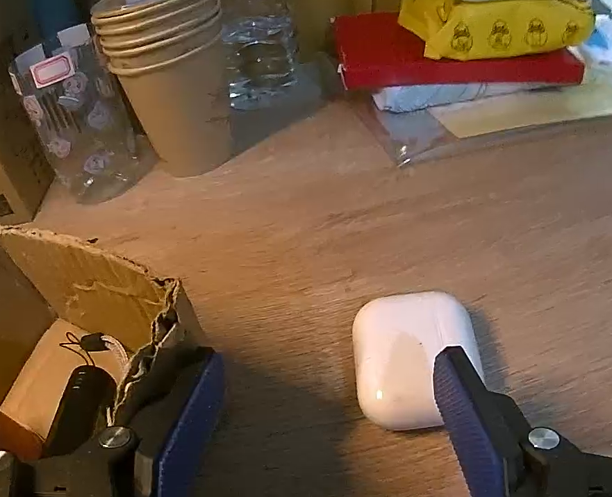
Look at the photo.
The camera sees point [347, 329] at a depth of 175 mm.
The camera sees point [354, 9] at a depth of 322 mm.
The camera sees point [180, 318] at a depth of 107 mm.
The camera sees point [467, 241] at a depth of 197 mm.
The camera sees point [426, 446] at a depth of 137 mm.
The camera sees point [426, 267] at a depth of 191 mm.
